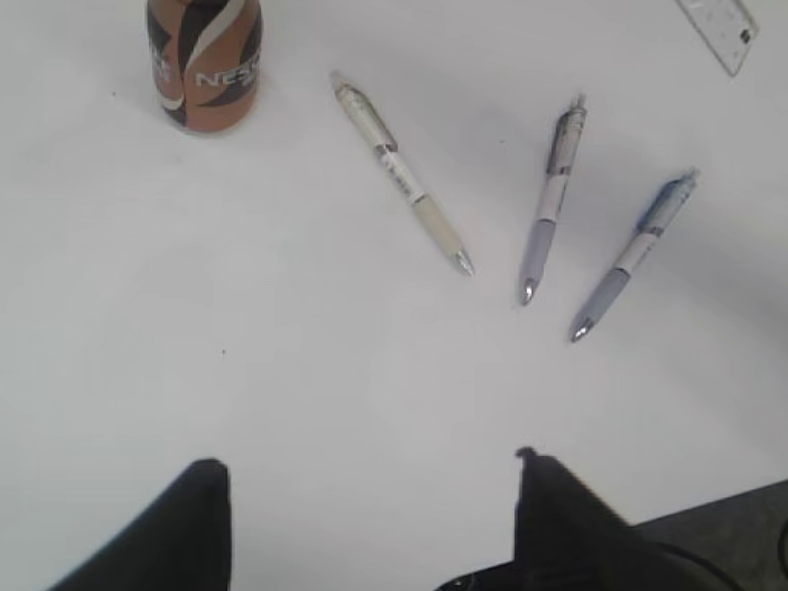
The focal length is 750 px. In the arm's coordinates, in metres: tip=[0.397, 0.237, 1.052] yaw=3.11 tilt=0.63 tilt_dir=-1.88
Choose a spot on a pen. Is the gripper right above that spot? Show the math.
Pen: pixel (358, 108)
Spot straight below the gripper: (256, 498)
Error right in the image: about 0.050 m
Error up in the image: about 0.230 m
Image right, in the arm's axes = (cos(yaw), sin(yaw)) = (cos(3.11), sin(3.11)) = (-1.000, 0.032)
Image up, in the arm's axes = (-sin(yaw), cos(yaw)) = (-0.032, -1.000)
Move = error right * image right + error up * image up = 0.050 * (-1.000, 0.032) + 0.230 * (-0.032, -1.000) = (-0.057, -0.228) m
Goal = tip + move = (0.397, 0.237) + (-0.057, -0.228) = (0.340, 0.009) m
Distance to move = sqrt((-0.057)^2 + (-0.228)^2) = 0.235 m
Lined up (within 0.02 m)? 0.235 >= 0.02, so no
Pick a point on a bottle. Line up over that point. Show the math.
Bottle: pixel (201, 11)
Spot straight below the gripper: (256, 498)
Error right in the image: about -0.041 m
Error up in the image: about 0.213 m
Image right, in the arm's axes = (cos(yaw), sin(yaw)) = (cos(3.11), sin(3.11)) = (-1.000, 0.032)
Image up, in the arm's axes = (-sin(yaw), cos(yaw)) = (-0.032, -1.000)
Move = error right * image right + error up * image up = -0.041 * (-1.000, 0.032) + 0.213 * (-0.032, -1.000) = (0.034, -0.214) m
Goal = tip + move = (0.397, 0.237) + (0.034, -0.214) = (0.431, 0.023) m
Distance to move = sqrt(0.034^2 + (-0.214)^2) = 0.217 m
Already lined up (within 0.02 m)? 0.217 >= 0.02, so no
